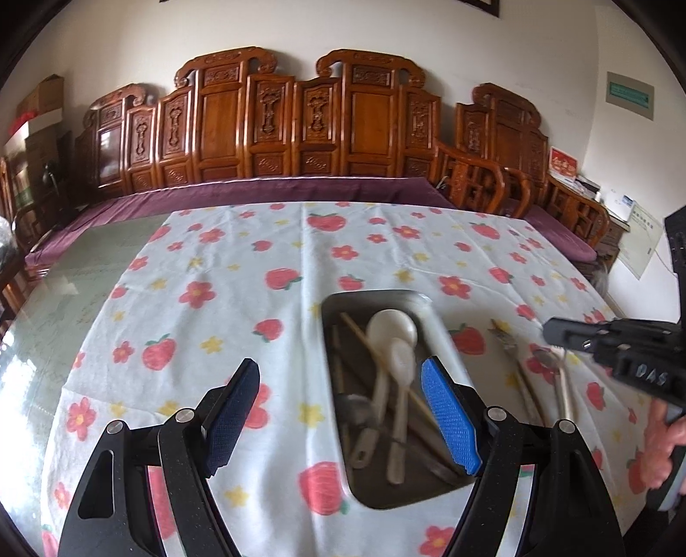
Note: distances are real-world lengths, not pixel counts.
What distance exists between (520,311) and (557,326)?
0.855 feet

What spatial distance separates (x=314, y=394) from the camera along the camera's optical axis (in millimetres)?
241

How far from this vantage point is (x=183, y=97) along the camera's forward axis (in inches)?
35.61

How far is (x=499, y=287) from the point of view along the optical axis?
40.4 cm

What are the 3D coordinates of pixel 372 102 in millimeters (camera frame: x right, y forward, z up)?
(136, 1048, 825)

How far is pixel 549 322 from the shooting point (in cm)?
14.4

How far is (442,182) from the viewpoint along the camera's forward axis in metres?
1.11

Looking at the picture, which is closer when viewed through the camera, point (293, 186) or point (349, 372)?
point (349, 372)

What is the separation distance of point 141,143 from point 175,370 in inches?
54.36

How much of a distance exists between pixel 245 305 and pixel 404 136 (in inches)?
45.29

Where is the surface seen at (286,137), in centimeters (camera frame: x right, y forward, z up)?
(-25.4, 107.6, 64.8)

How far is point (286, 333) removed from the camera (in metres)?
0.30

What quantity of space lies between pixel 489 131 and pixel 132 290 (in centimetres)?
161.0

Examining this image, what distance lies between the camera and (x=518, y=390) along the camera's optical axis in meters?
0.25

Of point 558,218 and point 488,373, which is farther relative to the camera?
point 558,218

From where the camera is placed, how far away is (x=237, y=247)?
43.7 centimetres

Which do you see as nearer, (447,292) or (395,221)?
(447,292)
